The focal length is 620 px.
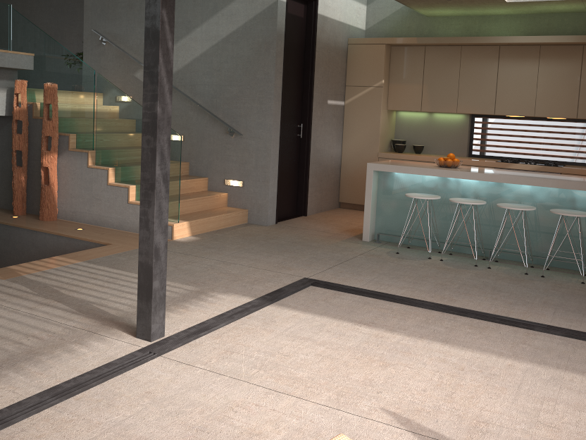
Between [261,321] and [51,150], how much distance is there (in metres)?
4.19

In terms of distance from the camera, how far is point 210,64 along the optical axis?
7924 millimetres

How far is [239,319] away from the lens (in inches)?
173

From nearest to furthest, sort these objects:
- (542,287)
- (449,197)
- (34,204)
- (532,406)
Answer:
(532,406)
(542,287)
(449,197)
(34,204)

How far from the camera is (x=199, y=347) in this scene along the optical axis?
386 cm

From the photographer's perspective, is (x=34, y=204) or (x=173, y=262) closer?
(x=173, y=262)

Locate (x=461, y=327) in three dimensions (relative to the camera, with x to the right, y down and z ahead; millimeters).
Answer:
(1192, 755, 4449)

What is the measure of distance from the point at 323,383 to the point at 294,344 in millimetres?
577

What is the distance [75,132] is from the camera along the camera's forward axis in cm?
741

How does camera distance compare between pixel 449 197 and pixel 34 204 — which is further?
pixel 34 204

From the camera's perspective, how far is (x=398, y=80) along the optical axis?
9054 millimetres

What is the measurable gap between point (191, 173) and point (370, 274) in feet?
11.5

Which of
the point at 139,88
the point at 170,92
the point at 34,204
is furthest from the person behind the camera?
the point at 139,88

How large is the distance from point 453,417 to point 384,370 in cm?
59

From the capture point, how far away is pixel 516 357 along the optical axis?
3950 mm

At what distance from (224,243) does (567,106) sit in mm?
4817

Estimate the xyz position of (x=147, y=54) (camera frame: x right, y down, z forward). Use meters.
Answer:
(-0.85, -0.97, 3.60)

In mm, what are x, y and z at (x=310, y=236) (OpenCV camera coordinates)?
(202, 189, 7280)

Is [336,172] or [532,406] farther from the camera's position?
[336,172]

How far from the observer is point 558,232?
20.6 feet

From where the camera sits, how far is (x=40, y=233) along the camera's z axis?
22.8 ft

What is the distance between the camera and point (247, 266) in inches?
228

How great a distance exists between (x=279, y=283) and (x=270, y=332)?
112cm
